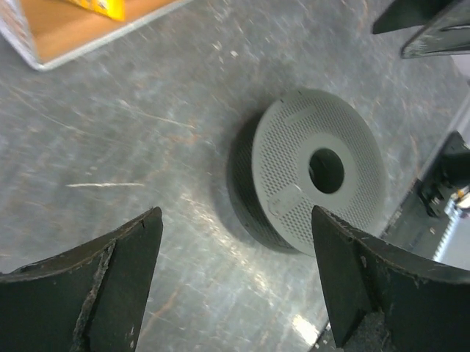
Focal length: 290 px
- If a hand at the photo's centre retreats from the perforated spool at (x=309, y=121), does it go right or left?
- Left
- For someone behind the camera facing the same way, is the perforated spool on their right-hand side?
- Yes
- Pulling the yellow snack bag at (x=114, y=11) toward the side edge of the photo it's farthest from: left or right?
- Right
